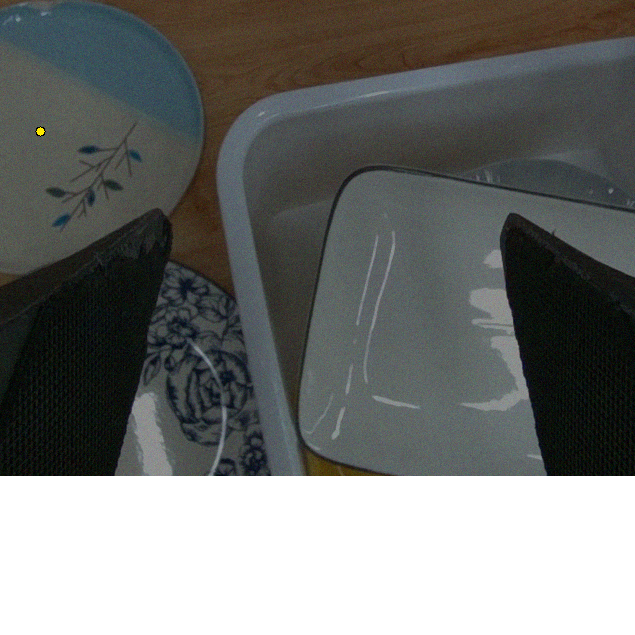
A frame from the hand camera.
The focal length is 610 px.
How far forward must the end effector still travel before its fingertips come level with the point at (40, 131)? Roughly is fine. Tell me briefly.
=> Roughly 20 centimeters.
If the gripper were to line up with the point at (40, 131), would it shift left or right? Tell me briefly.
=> Confirmed: left.
